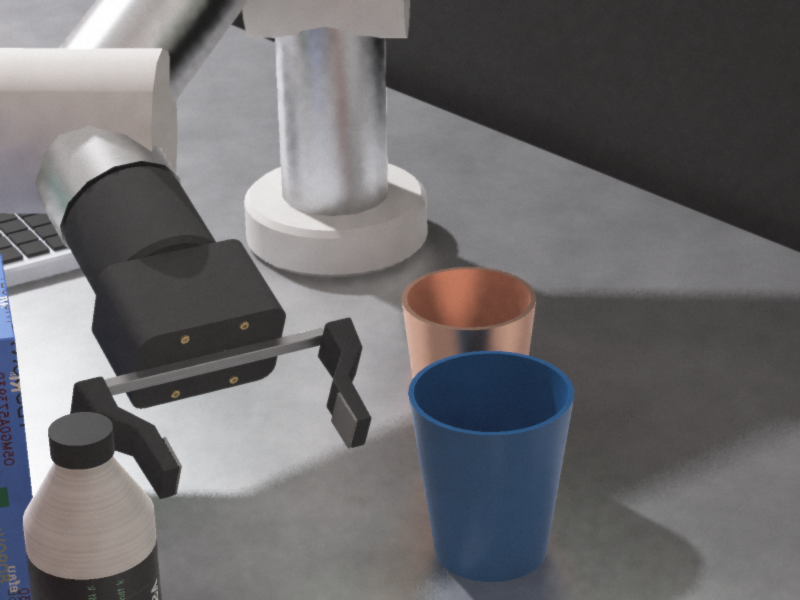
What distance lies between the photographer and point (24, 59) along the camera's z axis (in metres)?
1.264

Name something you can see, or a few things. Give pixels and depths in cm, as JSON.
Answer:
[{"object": "cup", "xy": [491, 471], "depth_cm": 115.6}]

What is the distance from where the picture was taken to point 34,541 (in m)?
1.050

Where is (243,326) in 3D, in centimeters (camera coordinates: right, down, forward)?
(-8.2, 1.4, 117.6)

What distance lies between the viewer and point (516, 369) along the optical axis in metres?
1.215

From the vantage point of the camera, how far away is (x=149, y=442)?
111.8 cm

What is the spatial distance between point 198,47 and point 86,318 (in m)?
0.232

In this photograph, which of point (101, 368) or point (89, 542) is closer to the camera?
point (89, 542)

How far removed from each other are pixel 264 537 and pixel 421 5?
0.648 meters

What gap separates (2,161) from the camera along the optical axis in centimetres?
124.9

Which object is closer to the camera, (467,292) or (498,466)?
(498,466)

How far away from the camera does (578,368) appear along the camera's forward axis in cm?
139.9

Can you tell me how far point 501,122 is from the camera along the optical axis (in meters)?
1.748

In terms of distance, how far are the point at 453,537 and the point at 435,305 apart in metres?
0.159

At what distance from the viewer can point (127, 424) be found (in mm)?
1124

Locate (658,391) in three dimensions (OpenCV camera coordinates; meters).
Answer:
(0.157, 0.056, 1.373)

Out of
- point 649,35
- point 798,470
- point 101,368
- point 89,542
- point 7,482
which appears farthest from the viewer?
point 649,35

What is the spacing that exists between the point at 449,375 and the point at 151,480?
182 millimetres
